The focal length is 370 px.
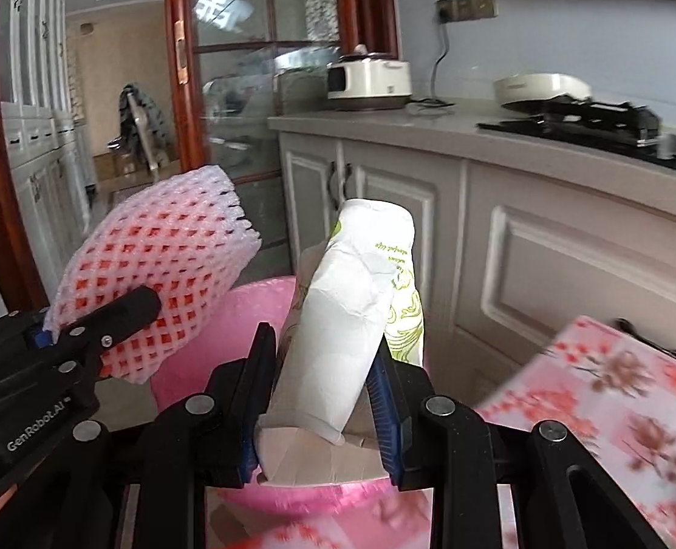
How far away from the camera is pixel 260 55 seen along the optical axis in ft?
3.868

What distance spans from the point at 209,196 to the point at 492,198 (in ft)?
1.606

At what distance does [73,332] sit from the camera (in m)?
0.122

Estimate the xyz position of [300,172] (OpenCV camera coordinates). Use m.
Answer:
(-0.112, -0.305, 1.095)

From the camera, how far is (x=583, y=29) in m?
0.678

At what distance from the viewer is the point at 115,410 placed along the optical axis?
41.37 inches

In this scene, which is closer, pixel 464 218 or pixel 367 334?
pixel 367 334

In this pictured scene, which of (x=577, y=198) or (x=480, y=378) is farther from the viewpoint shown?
(x=480, y=378)

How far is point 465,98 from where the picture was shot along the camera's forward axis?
113.1 cm

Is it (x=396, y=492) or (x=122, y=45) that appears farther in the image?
(x=122, y=45)

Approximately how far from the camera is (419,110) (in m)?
1.076

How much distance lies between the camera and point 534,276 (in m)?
0.519

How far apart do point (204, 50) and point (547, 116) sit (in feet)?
3.581

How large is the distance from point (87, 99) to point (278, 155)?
4405mm

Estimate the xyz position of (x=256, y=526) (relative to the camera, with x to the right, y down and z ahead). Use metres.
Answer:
(-0.059, 0.195, 0.236)

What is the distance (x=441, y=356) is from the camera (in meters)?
0.778

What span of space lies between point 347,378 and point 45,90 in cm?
268.9

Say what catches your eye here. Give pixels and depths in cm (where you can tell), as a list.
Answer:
- net [157,268]
- pink bin [248,316]: 40.8 cm
- pink flowered cloth [637,419]
